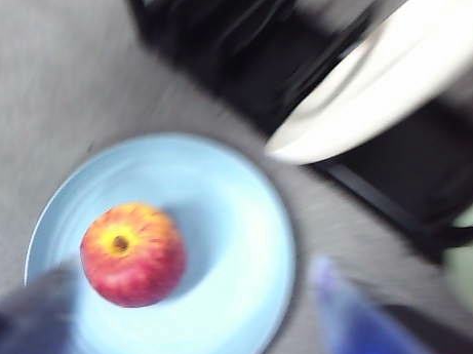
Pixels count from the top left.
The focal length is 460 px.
[request] Taking leftward in the camera view as positive, is the sideways position of the apple minus that of the gripper positive or negative?
[reply] positive
[request] Assuming grippers parked at each side edge of the image and the closer one picks things up, will the right gripper pick up the apple?
[reply] no
